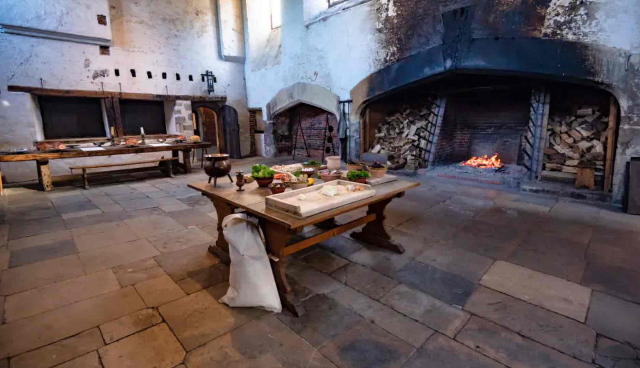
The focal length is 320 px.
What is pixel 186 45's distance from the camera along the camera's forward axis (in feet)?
28.5

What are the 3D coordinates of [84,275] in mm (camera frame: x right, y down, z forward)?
(-2050, 798, 2762)

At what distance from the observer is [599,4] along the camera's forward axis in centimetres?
421

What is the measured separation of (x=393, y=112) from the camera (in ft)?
25.3

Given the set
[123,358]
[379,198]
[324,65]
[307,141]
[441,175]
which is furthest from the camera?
[307,141]

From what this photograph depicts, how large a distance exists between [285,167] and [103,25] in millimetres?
6612

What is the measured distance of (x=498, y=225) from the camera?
3.77m

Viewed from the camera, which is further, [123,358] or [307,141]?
[307,141]

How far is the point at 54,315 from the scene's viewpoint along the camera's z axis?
2223 mm

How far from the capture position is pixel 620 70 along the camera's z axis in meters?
4.18

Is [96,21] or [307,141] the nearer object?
[96,21]

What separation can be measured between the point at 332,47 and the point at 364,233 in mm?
5549

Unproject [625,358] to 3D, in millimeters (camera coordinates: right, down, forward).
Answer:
(1697, 970, 1763)

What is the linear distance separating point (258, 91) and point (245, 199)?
799cm

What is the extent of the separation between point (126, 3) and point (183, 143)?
146 inches

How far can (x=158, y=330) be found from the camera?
80.7 inches

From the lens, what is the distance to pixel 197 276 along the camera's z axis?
2730mm

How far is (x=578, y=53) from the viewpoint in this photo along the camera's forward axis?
4.39 metres

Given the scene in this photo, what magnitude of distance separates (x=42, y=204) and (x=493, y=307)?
6.15m

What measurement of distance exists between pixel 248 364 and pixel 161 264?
5.32 feet

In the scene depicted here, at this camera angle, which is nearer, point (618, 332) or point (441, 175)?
point (618, 332)

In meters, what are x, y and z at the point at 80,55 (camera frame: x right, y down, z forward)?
(-5.36, -2.88, 7.10)

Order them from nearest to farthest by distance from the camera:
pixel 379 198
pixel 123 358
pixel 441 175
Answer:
pixel 123 358 < pixel 379 198 < pixel 441 175
